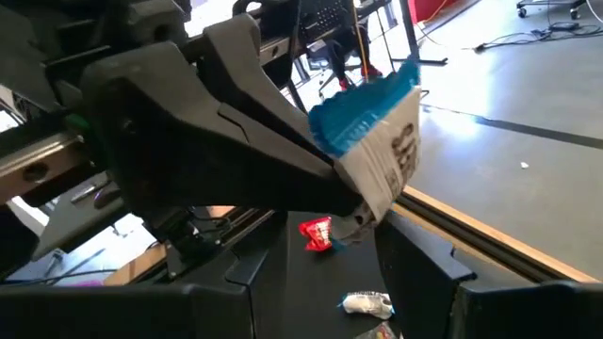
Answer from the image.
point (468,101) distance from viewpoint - 229cm
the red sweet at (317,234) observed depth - 55cm
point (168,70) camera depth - 9cm
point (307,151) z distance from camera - 10cm
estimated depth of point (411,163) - 10cm
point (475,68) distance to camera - 263cm
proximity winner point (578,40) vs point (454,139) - point (454,139)
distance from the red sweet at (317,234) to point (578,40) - 293cm
